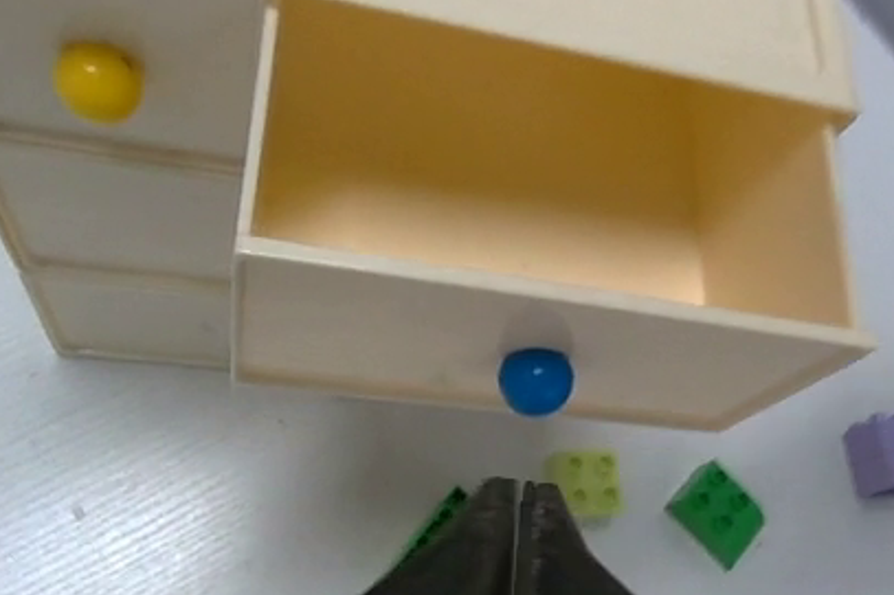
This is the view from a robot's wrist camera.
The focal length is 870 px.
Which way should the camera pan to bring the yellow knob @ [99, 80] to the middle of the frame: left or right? Left.
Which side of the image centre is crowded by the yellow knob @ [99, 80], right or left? Left.
